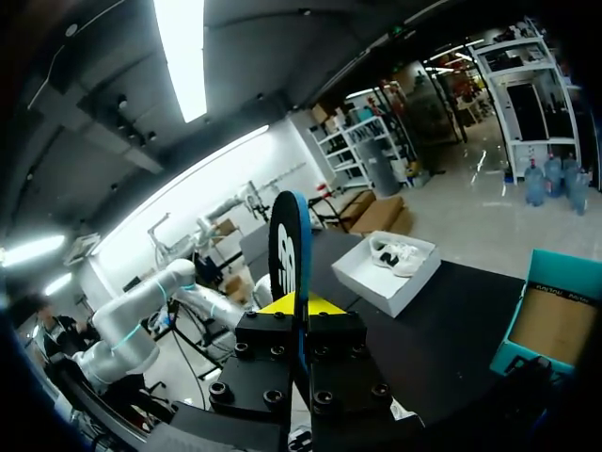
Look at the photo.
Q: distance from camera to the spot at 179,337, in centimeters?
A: 252.1
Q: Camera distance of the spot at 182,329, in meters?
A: 2.622
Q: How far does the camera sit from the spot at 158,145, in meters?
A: 3.387
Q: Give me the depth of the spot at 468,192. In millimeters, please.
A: 2046
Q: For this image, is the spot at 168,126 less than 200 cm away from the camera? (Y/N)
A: N.
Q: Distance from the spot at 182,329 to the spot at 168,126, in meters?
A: 3.867
